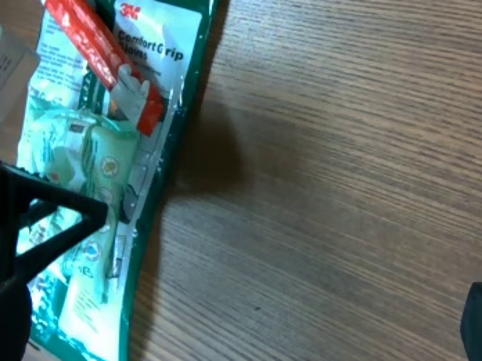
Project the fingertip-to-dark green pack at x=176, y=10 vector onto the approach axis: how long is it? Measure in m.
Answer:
0.189 m
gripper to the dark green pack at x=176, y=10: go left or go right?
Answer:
Left
